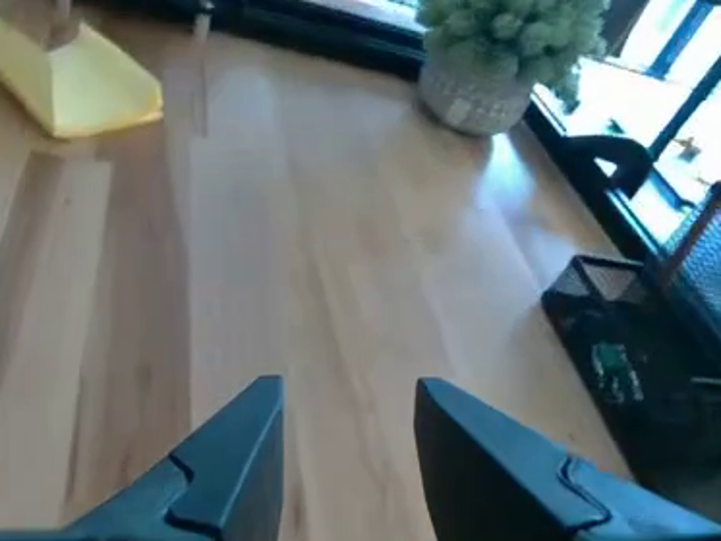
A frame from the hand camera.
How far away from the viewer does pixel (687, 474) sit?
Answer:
~12.7 inches
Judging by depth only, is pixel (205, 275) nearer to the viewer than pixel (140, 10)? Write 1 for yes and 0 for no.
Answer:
1
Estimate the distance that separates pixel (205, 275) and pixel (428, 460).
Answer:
~8.9 inches
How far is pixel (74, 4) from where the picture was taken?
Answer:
~18.4 inches
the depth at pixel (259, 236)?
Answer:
~13.5 inches
